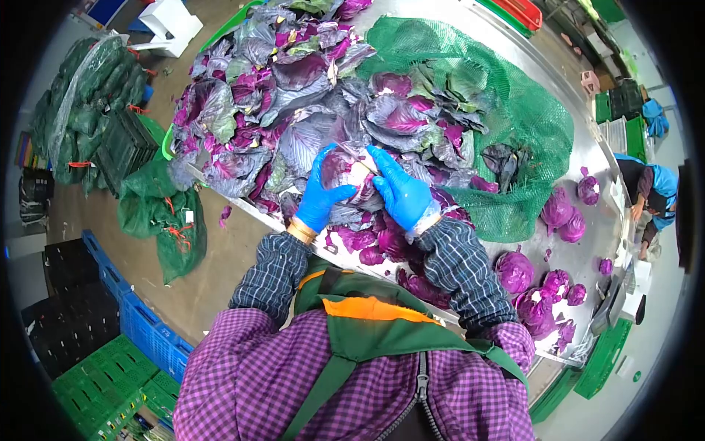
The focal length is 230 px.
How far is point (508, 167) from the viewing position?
0.493 meters

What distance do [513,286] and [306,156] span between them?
0.630m

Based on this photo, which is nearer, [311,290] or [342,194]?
[342,194]

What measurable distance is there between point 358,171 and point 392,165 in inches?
2.17

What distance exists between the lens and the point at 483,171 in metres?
0.542

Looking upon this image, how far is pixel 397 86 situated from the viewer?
48.4 cm

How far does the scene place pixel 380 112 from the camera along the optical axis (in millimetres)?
396

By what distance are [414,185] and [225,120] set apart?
46.8 cm

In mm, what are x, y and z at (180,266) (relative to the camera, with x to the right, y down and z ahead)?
(-1038, 286, 1055)

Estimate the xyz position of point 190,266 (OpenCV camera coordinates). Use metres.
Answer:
(-1.002, 0.293, 1.117)

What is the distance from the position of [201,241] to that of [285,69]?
4.055 ft

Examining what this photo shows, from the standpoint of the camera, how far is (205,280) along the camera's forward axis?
131.2 cm

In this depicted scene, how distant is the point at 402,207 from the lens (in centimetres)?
33.4

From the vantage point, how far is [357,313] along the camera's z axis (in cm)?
24.5

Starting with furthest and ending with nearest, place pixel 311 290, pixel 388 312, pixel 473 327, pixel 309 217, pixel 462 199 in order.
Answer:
pixel 462 199 > pixel 311 290 > pixel 309 217 > pixel 473 327 > pixel 388 312

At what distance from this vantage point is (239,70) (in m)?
0.443

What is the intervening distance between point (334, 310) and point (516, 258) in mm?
511

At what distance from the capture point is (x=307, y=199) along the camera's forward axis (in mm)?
396

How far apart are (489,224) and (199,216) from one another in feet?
4.863

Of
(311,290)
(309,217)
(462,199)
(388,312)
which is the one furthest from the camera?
(462,199)

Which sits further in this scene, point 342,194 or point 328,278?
point 328,278

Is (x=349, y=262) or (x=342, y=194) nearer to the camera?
(x=342, y=194)

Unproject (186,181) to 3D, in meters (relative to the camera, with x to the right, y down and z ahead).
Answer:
(-0.597, -0.137, 0.644)
